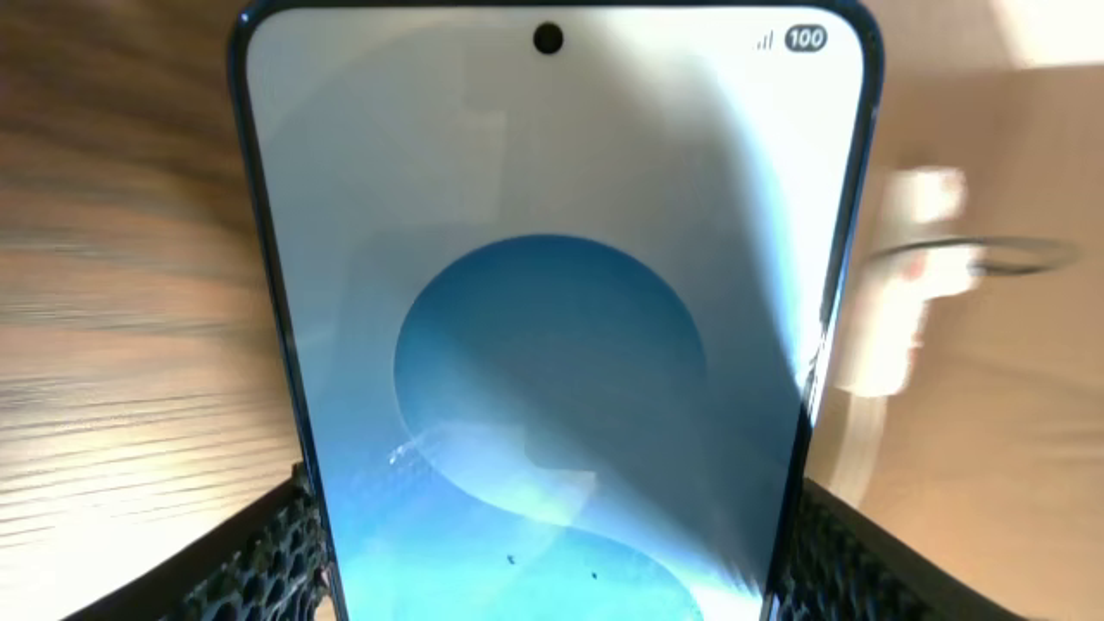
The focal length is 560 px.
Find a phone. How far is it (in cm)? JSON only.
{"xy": [558, 178], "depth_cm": 6.7}
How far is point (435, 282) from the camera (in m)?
0.072
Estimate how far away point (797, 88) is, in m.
0.063
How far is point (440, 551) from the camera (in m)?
0.086
